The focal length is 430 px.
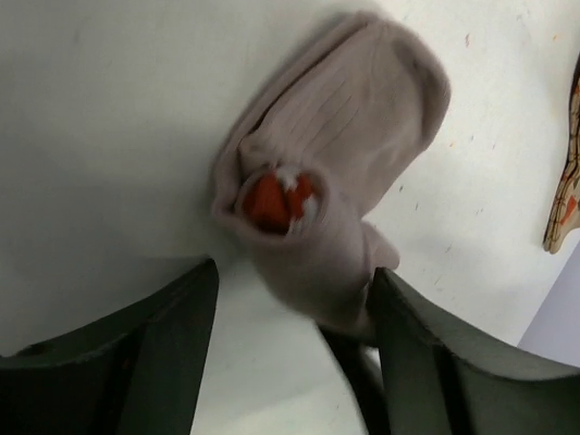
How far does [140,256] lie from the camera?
133 millimetres

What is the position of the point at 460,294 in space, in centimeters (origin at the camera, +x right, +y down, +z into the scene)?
(14.9, 6.7, 36.3)

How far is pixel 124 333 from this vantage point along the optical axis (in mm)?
86

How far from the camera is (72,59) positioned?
0.321ft

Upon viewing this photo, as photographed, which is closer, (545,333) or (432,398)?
(432,398)

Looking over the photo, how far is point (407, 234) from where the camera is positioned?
0.800 feet

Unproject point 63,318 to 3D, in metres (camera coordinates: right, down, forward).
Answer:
(-0.065, 0.029, 0.125)

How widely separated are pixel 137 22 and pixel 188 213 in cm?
5.7

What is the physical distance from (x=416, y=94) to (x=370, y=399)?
4.44 inches

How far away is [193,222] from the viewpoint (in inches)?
5.51

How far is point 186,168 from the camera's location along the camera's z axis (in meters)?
0.129

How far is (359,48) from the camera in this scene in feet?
0.471

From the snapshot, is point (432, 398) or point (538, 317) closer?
point (432, 398)

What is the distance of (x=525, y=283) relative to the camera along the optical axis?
0.514 metres

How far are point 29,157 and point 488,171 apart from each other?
10.49 inches

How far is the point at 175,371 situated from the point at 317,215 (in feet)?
0.179

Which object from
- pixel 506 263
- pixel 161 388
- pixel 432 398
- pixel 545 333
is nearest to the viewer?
pixel 432 398

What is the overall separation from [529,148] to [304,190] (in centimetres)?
26.7

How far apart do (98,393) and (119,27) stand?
80 mm

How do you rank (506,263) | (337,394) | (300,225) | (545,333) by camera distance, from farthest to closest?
(545,333) > (506,263) > (337,394) > (300,225)

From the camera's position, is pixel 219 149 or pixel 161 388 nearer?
pixel 161 388

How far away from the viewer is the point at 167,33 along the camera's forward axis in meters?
0.108

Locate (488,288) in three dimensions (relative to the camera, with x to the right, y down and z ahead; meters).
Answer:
(0.198, 0.071, 0.413)
